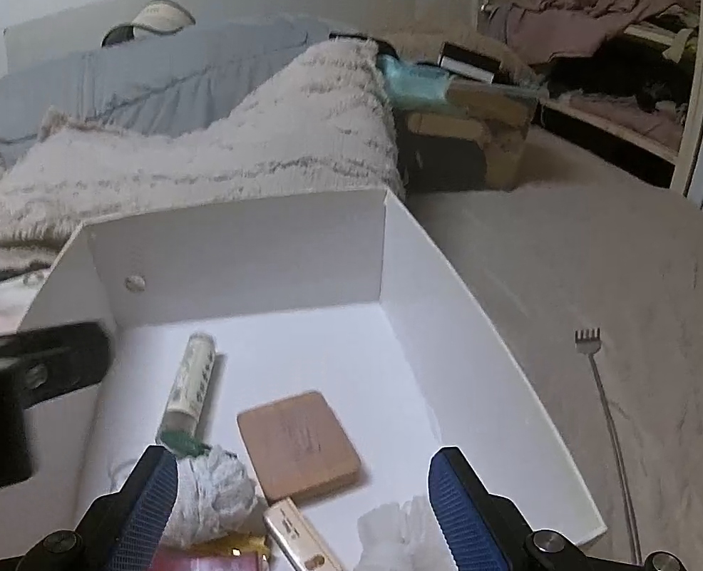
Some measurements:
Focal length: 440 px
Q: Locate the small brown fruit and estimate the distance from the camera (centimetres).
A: Not found
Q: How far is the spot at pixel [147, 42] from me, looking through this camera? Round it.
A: 73cm
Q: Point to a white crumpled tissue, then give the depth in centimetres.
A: [390, 545], 19cm
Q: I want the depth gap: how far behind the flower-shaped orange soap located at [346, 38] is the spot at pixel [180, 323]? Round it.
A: Flower-shaped orange soap not found
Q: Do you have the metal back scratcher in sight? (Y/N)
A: Y
